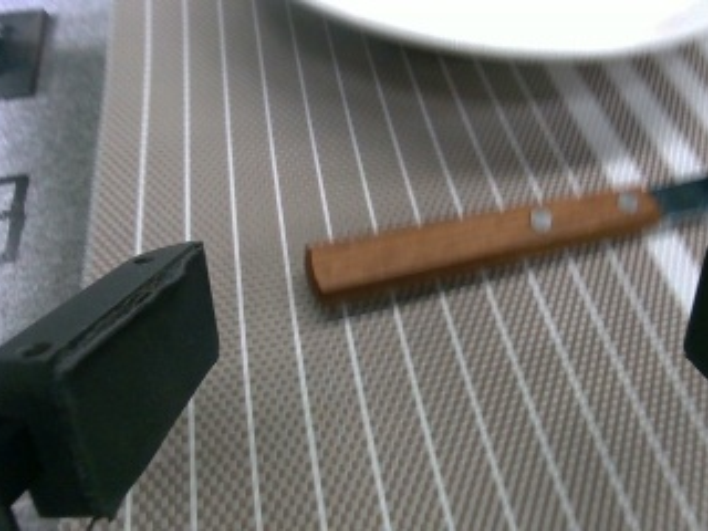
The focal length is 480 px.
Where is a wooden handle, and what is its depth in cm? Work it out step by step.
Pixel: (392, 259)
Edge pixels: (478, 216), (487, 264)
Apparent size = √((487 - 478)² + (264 - 216)²) = 49 px
Real size ≈ 1.3 cm
Depth = focal length · real size / apparent size = 480 · 1.3 / 49 = 12.7 cm
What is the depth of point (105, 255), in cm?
12.6
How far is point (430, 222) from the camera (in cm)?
12.5
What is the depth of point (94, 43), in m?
1.118
